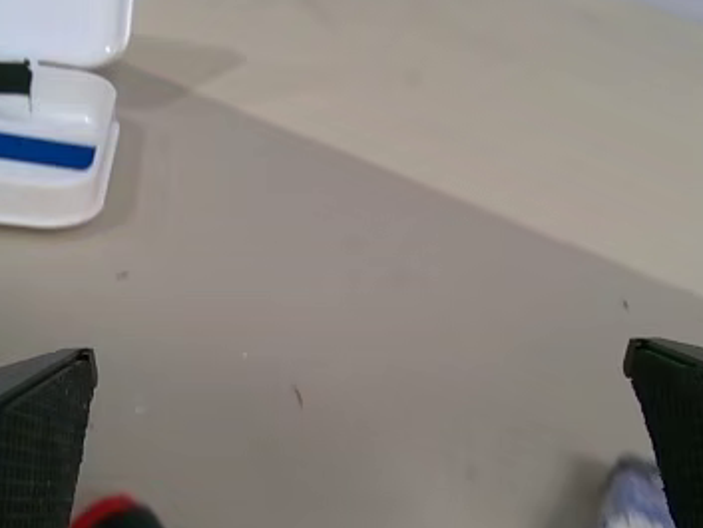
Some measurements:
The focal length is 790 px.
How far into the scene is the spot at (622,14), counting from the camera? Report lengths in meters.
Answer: 0.594 meters
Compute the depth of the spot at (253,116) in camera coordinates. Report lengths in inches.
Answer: 13.2 inches
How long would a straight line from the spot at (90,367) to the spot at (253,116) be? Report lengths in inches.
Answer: 9.8 inches
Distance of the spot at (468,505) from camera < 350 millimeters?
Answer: yep
